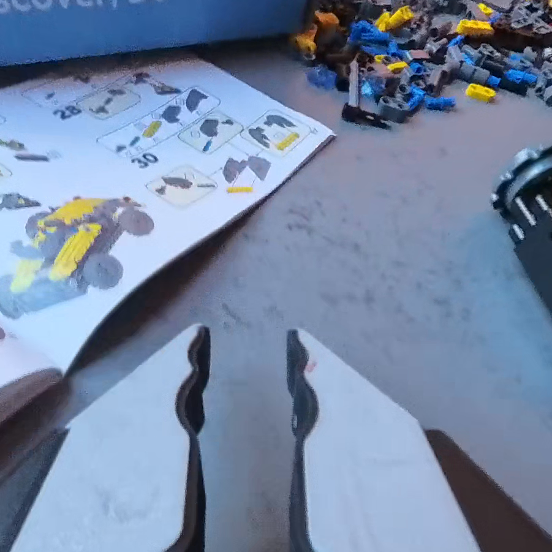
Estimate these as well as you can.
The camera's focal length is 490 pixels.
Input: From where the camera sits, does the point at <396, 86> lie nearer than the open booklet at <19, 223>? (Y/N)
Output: N
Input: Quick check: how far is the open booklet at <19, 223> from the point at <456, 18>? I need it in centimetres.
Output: Close to 32 cm.
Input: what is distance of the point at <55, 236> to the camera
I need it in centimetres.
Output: The camera is 18 cm from the point at <55, 236>.
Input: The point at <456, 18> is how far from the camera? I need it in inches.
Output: About 15 in from the camera.
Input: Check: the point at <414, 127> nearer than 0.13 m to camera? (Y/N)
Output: N
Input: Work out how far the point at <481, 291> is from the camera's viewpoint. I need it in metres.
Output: Looks like 0.22 m.
